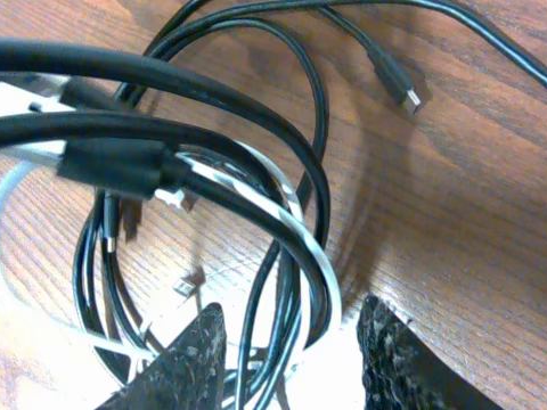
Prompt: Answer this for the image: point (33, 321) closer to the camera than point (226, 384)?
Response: No

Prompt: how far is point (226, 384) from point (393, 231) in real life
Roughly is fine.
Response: 92 mm

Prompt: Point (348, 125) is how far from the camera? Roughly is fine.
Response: 154 mm

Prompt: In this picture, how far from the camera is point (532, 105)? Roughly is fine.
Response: 129 mm

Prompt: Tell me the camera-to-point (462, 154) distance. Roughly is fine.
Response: 136 mm

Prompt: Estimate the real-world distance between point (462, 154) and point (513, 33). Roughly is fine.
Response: 48 mm

